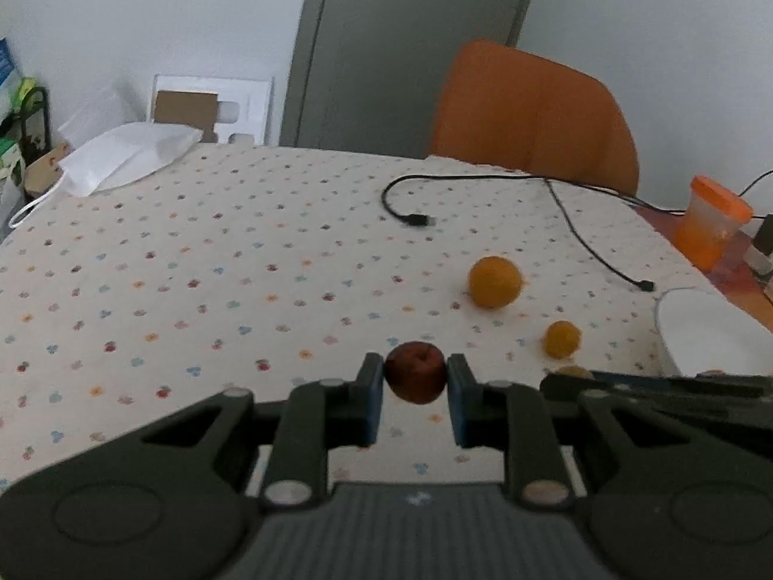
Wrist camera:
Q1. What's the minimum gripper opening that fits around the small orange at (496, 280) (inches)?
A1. 1.5 inches.

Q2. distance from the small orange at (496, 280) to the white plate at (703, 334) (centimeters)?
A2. 21.7 centimeters.

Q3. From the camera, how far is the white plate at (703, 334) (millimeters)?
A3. 336 millimeters.

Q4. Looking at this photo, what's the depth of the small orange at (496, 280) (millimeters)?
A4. 301 millimeters.

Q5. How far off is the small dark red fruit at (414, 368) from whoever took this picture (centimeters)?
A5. 14.5 centimeters.

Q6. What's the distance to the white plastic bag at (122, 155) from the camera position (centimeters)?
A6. 30.8 centimeters.

